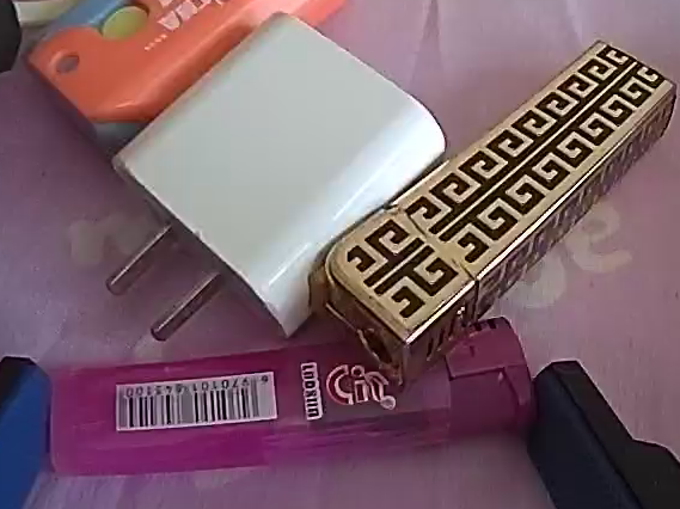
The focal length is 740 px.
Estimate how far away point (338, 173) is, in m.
0.116
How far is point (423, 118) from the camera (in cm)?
12.0
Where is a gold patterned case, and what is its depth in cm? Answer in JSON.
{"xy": [411, 276], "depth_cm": 10.7}
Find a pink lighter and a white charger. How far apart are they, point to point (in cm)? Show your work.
Pink lighter: at (299, 400), depth ≈ 11.1 cm
White charger: at (292, 141), depth ≈ 11.9 cm
Difference in the image plane ≈ 4.1 cm
Depth difference = 11.9 - 11.1 = 0.8 cm
Total distance = √(difference in the image plane² + depth difference²) = √(4.1² + 0.8²) = 4.2 cm
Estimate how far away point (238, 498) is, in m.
0.111
